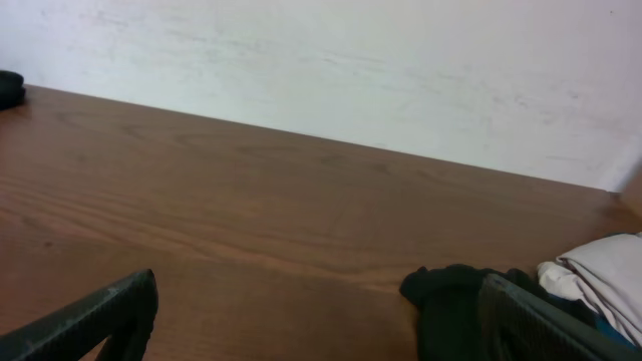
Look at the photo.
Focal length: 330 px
[INFO] fingertip-to-black fabric @ (439, 290) lateral offset (millimeters; use signs: + is right): 118
[INFO] the white cloth @ (594, 275) from gripper fingertips (millimeters): 362
[INFO] forward gap from the jaw tips along the gripper's axis to the black fabric @ (439, 290) (millimeters): 173
